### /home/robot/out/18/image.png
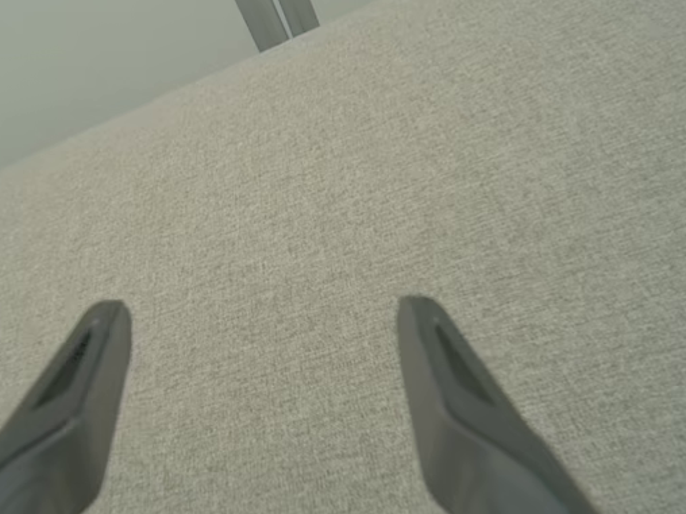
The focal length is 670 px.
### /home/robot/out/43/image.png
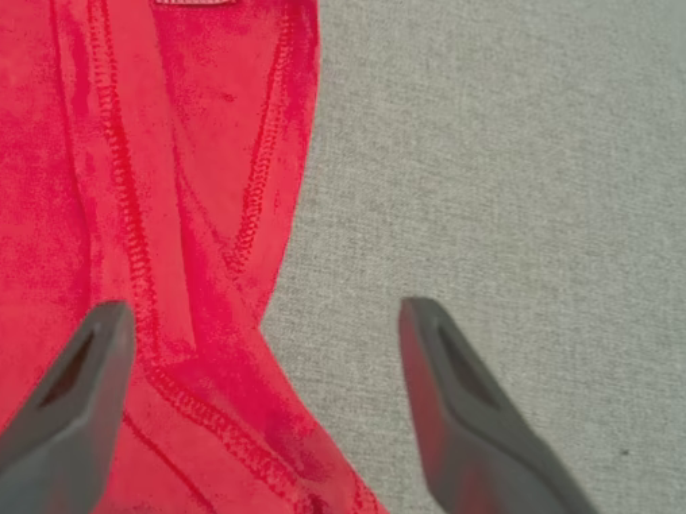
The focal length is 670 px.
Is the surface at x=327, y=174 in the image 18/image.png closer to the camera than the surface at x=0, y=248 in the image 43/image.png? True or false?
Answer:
False
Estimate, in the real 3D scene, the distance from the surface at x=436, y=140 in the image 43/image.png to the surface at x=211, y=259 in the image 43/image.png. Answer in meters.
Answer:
0.110
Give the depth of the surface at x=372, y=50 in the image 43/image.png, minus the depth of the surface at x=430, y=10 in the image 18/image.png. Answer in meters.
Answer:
-0.136
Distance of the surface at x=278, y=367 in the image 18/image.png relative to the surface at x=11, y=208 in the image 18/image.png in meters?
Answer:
0.266
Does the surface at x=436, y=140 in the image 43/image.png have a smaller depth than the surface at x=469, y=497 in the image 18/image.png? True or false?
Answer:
False
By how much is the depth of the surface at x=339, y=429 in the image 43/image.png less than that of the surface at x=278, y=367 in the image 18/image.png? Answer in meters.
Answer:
0.034
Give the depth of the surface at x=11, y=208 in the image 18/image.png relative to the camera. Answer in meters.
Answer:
0.406
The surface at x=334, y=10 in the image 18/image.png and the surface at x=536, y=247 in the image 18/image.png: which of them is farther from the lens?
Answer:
surface at x=334, y=10 in the image 18/image.png
